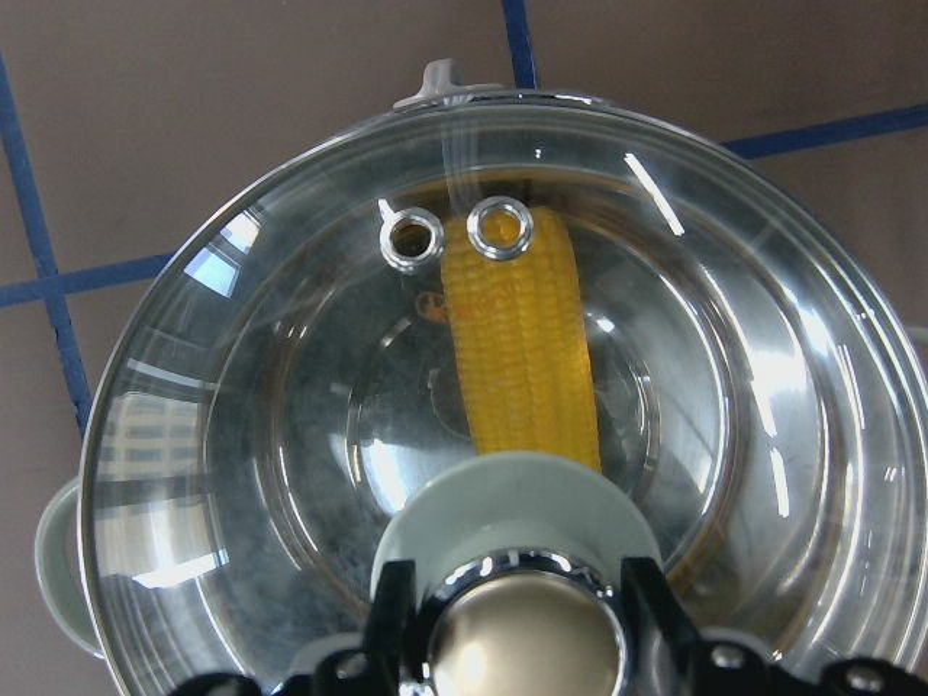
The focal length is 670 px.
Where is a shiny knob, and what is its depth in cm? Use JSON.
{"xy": [514, 637], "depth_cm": 13.4}
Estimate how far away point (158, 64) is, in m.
0.31
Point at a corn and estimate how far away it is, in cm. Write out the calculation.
Position in the image: (524, 348)
Edge pixels: (456, 356), (587, 336)
Size in the image = √((587 - 456)² + (356 - 336)²) = 133 px
Physical size ≈ 4.7 cm
Depth = focal length · physical size / size in the image = 670 · 4.7 / 133 = 23.7 cm
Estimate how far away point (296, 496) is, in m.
0.25
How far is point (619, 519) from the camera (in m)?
0.16
